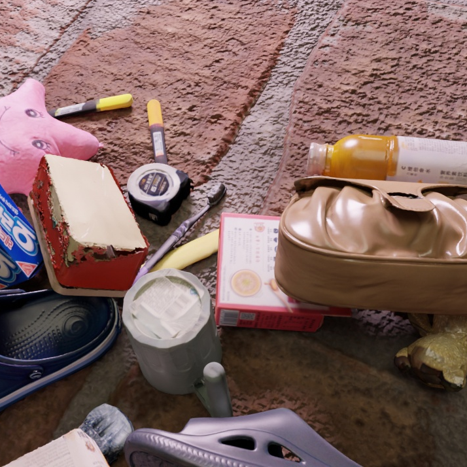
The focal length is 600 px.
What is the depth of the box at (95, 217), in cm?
62.5
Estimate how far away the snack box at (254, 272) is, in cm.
60.8
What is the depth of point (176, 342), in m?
0.505
